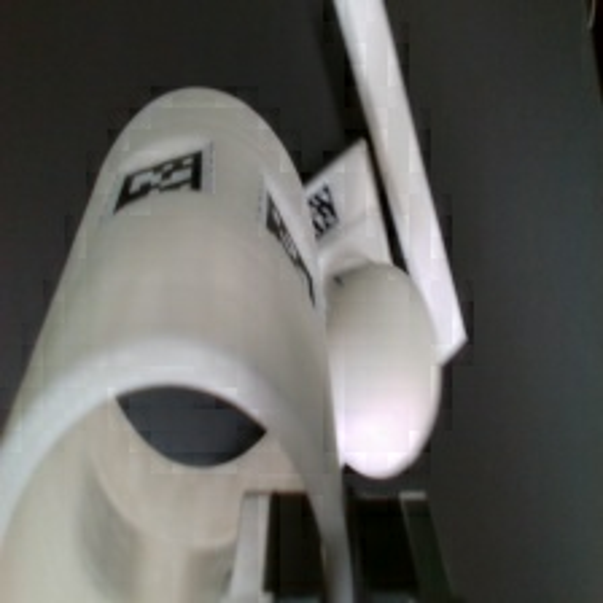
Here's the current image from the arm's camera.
Q1. From the camera's point of view, how much farther is the spot at pixel column 496, row 504 than the spot at pixel column 362, row 141 in millimeters? No need to be exact.
A1. The extra depth of the spot at pixel column 496, row 504 over the spot at pixel column 362, row 141 is 71 millimetres.

Q2. Now determine: the spot at pixel column 367, row 92 or the spot at pixel column 442, row 386, which is farther from the camera?
A2. Of the spot at pixel column 367, row 92 and the spot at pixel column 442, row 386, the one farther from the camera is the spot at pixel column 442, row 386.

Q3. At what distance from the camera does the spot at pixel column 375, row 399 appear in millimeters? No need to be exact.
A3. Looking through the camera, the spot at pixel column 375, row 399 is about 193 millimetres away.

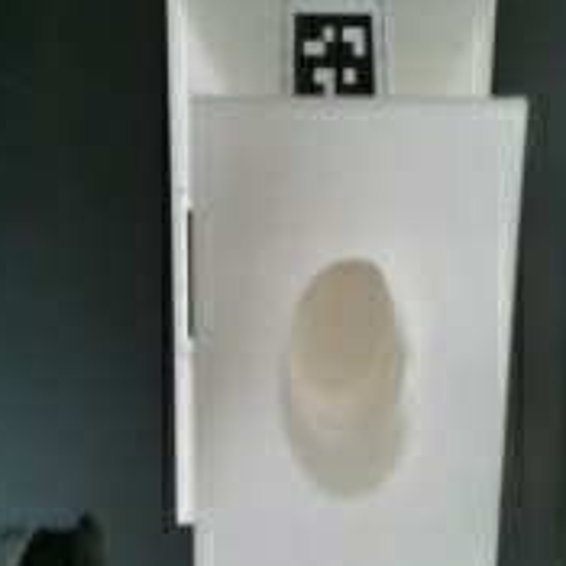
Q4. Now determine: the spot at pixel column 283, row 215 or the spot at pixel column 512, row 470, which is farther from the camera?
A4. Of the spot at pixel column 283, row 215 and the spot at pixel column 512, row 470, the one farther from the camera is the spot at pixel column 512, row 470.

Q5. At what distance from the camera does the spot at pixel column 502, row 153 appear in millimeters? No need to be exact.
A5. Looking through the camera, the spot at pixel column 502, row 153 is about 88 millimetres away.

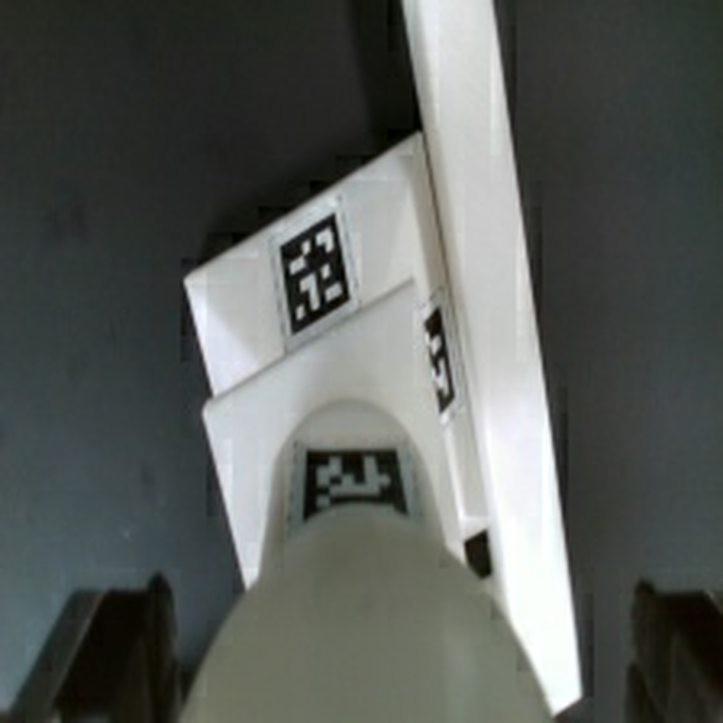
Q6. Now determine: the spot at pixel column 447, row 601 or the spot at pixel column 43, row 479, which is farther from the camera?
A6. Of the spot at pixel column 447, row 601 and the spot at pixel column 43, row 479, the one farther from the camera is the spot at pixel column 43, row 479.

Q7. At what distance from the camera does the spot at pixel column 560, row 543 appear in millimeters? No need to be exact.
A7. Looking through the camera, the spot at pixel column 560, row 543 is about 167 millimetres away.

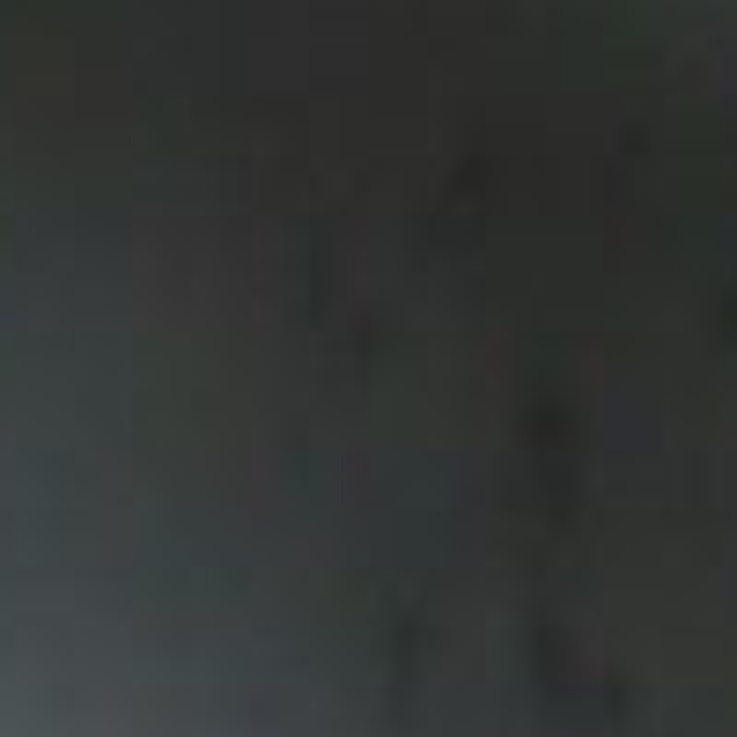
Q8. At what distance from the camera does the spot at pixel column 128, row 593 appear in millimeters? No need to be exact.
A8. Looking through the camera, the spot at pixel column 128, row 593 is about 234 millimetres away.

